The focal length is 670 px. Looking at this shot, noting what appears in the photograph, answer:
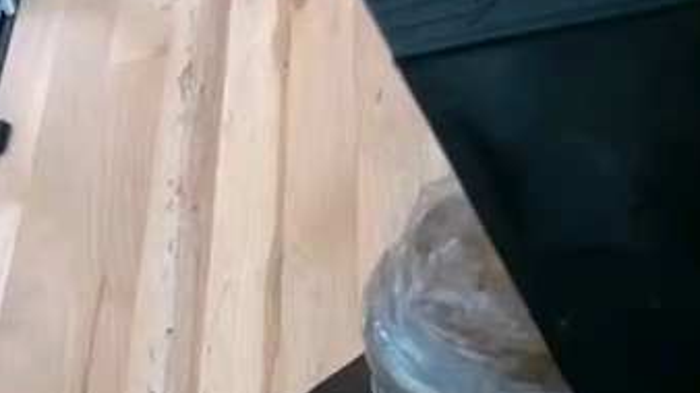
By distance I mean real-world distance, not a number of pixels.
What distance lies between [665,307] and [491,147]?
0.71 inches

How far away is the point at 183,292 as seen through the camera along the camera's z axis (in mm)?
422

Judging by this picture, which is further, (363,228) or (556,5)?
(363,228)

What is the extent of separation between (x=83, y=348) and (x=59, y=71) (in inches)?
9.02

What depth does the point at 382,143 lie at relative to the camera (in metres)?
0.429

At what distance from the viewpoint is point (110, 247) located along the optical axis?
45.6 centimetres

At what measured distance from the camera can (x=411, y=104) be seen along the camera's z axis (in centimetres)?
43.8

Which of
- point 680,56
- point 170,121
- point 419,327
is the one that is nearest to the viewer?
point 680,56

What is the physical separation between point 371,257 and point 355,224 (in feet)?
0.083

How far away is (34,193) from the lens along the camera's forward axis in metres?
0.499

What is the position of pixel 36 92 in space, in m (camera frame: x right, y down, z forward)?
(-0.227, -0.075, 0.548)

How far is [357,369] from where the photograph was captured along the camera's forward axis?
0.305 feet

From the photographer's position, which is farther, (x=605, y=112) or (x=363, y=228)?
(x=363, y=228)

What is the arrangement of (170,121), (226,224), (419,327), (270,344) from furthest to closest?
(170,121) → (226,224) → (270,344) → (419,327)

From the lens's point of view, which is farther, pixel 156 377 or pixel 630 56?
pixel 156 377

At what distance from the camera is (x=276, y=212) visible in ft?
1.408

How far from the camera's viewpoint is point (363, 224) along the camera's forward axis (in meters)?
0.406

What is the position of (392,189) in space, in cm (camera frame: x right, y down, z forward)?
(2.7, -0.4, 41.0)

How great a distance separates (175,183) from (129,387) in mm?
134

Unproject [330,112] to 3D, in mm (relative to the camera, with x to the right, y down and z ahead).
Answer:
(-11, -54, 454)

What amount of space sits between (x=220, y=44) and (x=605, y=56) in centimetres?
49.3

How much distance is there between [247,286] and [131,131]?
15.9 cm

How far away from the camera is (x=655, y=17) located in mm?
40
